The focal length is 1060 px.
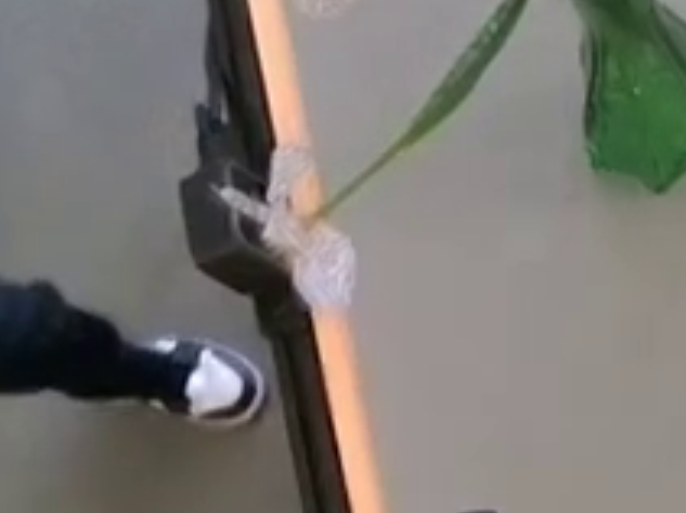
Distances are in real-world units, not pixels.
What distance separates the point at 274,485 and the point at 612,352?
40.94 inches

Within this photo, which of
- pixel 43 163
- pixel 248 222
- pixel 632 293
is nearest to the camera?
pixel 632 293

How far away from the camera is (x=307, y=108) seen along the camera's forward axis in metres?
0.542

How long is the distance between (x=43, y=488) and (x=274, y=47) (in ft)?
3.878

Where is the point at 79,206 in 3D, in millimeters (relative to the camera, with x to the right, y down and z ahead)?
(-397, -71, 1750)

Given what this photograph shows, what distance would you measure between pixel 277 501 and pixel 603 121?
3.451 ft

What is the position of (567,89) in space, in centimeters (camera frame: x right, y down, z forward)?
(10.3, -7.5, 47.9)

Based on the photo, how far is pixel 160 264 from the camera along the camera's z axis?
163.3 cm

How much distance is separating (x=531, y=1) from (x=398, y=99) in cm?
7.8

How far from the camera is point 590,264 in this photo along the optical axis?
0.444 meters

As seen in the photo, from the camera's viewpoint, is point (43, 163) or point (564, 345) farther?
point (43, 163)

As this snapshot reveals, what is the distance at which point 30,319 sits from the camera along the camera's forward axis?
3.886 ft

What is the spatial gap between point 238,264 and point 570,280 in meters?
0.143

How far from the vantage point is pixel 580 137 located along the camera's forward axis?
46.8 cm

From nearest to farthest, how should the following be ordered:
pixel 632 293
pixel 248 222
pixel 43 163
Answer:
pixel 632 293 < pixel 248 222 < pixel 43 163

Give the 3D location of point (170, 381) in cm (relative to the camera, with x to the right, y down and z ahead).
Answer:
(-21.1, 16.2, 138.3)

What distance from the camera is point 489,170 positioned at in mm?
484

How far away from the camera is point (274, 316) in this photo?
49.7 centimetres

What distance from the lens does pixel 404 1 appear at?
1.766ft

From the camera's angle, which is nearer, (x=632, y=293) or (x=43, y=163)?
(x=632, y=293)

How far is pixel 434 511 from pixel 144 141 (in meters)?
1.370

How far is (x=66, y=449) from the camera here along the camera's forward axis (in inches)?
62.67

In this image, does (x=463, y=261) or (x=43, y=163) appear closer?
(x=463, y=261)
